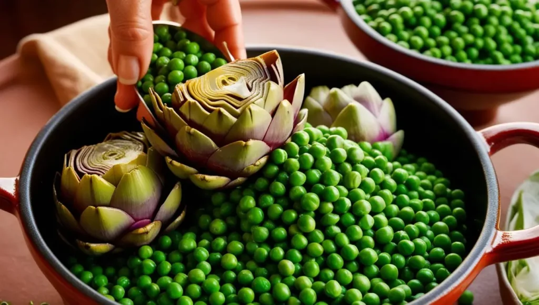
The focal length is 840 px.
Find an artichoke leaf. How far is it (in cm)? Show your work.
Location: (237, 156)
Opposite edges: (207, 167), (269, 146)
Span in pixels = √((269 − 207)² + (167 − 146)²) = 65 px
Real span ≈ 3.5 cm
Depth = focal length × real span ÷ span in pixels = 840 × 3.5 ÷ 65 = 45.2 cm
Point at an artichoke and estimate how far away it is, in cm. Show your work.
Location: (227, 122)
Opposite edges: (162, 154), (305, 81)
Span in pixels = √((305 − 162)² + (154 − 81)²) = 161 px
Real span ≈ 8.8 cm
Depth = focal length × real span ÷ span in pixels = 840 × 8.8 ÷ 161 = 45.9 cm
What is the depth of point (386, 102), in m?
0.54
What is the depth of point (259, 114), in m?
0.45
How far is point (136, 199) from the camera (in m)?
0.46
